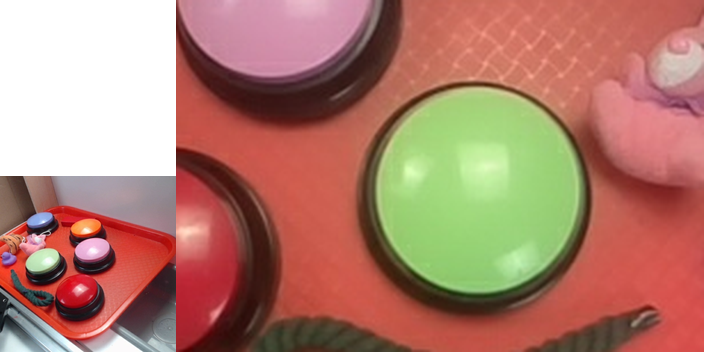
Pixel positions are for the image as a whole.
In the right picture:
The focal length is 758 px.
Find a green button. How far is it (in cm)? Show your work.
Position in the image: (478, 192)
Edges: (475, 83), (475, 311)
Apparent size = 311 - 83 = 228 px
Real size: about 8.2 cm
Distance from the camera = focal length * real size / apparent size = 758 * 8.2 / 228 = 27.3 cm
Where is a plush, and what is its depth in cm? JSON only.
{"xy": [680, 95], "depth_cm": 27.0}
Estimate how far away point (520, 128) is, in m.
0.265
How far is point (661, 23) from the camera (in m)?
0.301
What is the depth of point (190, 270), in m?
0.263
